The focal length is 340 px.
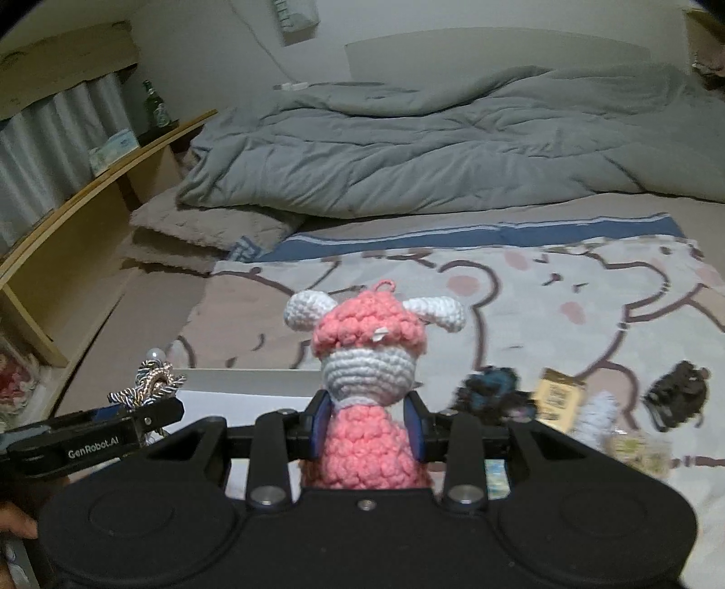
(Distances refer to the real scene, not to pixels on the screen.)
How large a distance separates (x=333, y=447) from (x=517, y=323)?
14.58 inches

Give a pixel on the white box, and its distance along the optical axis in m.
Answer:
(254, 378), 0.408 m

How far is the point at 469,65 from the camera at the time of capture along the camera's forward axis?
84.9 cm

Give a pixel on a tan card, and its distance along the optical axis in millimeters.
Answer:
(557,400), 303 millimeters

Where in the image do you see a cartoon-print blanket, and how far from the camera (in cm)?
(566,290), 43.2 cm

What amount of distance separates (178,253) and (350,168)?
1.499 ft

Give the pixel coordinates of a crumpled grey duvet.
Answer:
(408,145)

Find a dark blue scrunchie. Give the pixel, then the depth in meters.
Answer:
(491, 389), 0.309 meters

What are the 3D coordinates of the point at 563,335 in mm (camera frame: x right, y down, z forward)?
(249, 26, 385)

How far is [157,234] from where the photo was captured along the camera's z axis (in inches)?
28.60

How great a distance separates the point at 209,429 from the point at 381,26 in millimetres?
1233

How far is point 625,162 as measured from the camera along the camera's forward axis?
1.797 ft

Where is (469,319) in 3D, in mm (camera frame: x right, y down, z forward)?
(133, 6, 439)

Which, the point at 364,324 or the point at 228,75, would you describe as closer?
the point at 364,324

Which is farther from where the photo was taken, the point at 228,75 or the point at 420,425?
the point at 228,75

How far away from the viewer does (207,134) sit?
718mm

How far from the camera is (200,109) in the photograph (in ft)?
3.471

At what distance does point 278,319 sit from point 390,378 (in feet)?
1.447

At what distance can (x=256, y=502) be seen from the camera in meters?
0.053

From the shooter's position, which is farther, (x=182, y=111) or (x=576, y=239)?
(x=182, y=111)

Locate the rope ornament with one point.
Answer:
(151, 383)

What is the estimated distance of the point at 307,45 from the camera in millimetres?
881

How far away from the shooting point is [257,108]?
80.8 cm
